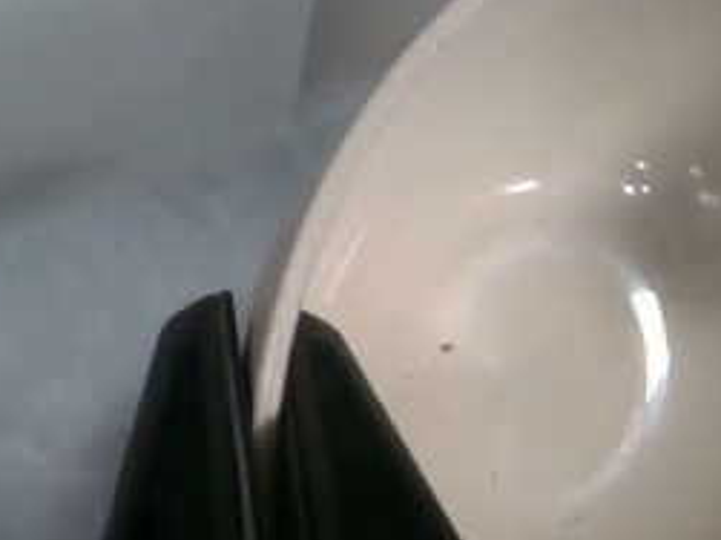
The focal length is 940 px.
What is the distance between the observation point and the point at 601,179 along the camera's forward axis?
0.616ft

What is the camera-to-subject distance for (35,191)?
522 mm

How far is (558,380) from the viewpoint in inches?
7.59

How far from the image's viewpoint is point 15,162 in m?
0.459

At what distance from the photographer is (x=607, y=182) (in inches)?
7.41

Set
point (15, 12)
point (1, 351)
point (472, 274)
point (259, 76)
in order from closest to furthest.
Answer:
point (472, 274), point (15, 12), point (259, 76), point (1, 351)

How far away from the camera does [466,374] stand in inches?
7.31

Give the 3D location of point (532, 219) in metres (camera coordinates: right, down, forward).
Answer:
(0.031, -0.009, 0.189)

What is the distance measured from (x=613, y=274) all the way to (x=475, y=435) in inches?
1.63

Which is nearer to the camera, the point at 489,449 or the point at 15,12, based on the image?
the point at 489,449

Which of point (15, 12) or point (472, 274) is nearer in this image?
point (472, 274)

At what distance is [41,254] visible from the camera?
0.676 metres

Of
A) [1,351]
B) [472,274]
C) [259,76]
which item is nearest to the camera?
[472,274]

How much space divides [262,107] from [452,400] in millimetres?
372

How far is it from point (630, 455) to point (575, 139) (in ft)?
0.209

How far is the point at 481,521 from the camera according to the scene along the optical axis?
18.4 centimetres

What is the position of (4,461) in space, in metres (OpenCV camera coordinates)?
(-0.264, 0.141, 0.655)

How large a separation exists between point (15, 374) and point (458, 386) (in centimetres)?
55.4

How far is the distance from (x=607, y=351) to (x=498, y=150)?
0.049 meters

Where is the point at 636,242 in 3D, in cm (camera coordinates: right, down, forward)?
(5.1, -0.4, 19.4)

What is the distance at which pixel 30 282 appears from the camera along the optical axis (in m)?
0.672

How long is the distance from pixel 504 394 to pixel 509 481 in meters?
0.017
